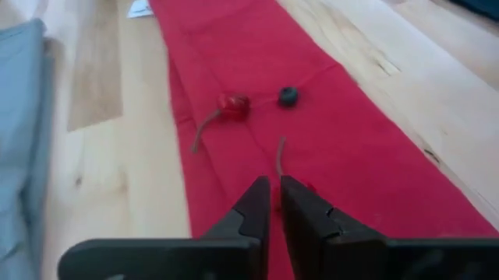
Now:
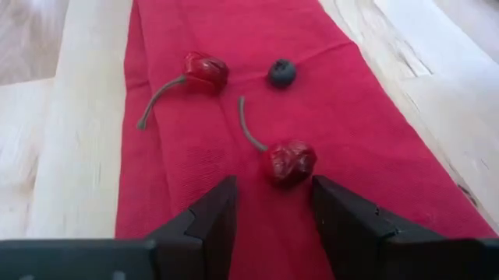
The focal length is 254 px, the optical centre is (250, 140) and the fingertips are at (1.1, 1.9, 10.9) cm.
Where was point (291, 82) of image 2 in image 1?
[296, 101]
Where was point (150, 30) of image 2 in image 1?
[186, 78]
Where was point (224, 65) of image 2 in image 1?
[246, 98]
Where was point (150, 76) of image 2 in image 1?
[193, 114]
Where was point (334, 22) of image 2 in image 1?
[322, 49]
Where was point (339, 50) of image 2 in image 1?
[329, 71]
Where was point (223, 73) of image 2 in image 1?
[246, 103]
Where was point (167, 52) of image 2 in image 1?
[201, 93]
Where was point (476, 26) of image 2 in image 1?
[434, 28]
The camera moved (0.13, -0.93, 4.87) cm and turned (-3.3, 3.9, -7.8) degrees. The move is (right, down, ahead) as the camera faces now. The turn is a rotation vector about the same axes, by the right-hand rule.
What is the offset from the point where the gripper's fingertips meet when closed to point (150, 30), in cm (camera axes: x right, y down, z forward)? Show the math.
In image 1: (186, 78)
Lens distortion: small
With the camera's turn undone = (186, 78) rotated by (3.3, -3.9, 7.8) degrees = (176, 51)
Parallax in x = 176 - 150 = 26 px
Pixels from centre = 176 - 250 = -74 px
Depth = (focal length · move right - pixels from centre · move ahead) / parallax = (254 · 0.13 - (-74) · 4.87) / 26 = (33.02 - (-360.38)) / 26 = 393.4 / 26 = 15.1 cm
Right of the camera = (x - centre x) · depth / focal length = (150 - 250) · 15.1 / 254 = -5.9 cm
Down from the camera = (y - centre y) · depth / focal length = (30 - 140) · 15.1 / 254 = -6.5 cm
Offset = (right, down, depth) - fingertips = (-5.9, -6.5, 15.1) - (1.1, 1.9, 10.9) = (-7.0, -8.4, 4.2) cm
Would the fingertips close on that exact spot? no
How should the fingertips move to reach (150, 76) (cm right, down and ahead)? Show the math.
In image 1: (193, 114)
Lens distortion: small
With the camera's turn undone = (193, 114) rotated by (3.3, -3.9, 7.8) degrees = (179, 90)
Parallax in x = 179 - 150 = 29 px
Pixels from centre = 179 - 250 = -71 px
Depth = (focal length · move right - pixels from centre · move ahead) / parallax = (254 · 0.13 - (-71) · 4.87) / 29 = (33.02 - (-345.77)) / 29 = 378.79 / 29 = 13.1 cm
Right of the camera = (x - centre x) · depth / focal length = (150 - 250) · 13.1 / 254 = -5.2 cm
Down from the camera = (y - centre y) · depth / focal length = (76 - 140) · 13.1 / 254 = -3.3 cm
Offset = (right, down, depth) - fingertips = (-5.2, -3.3, 13.1) - (1.1, 1.9, 10.9) = (-6.3, -5.2, 2.2) cm
Would the fingertips close on that exact spot? no
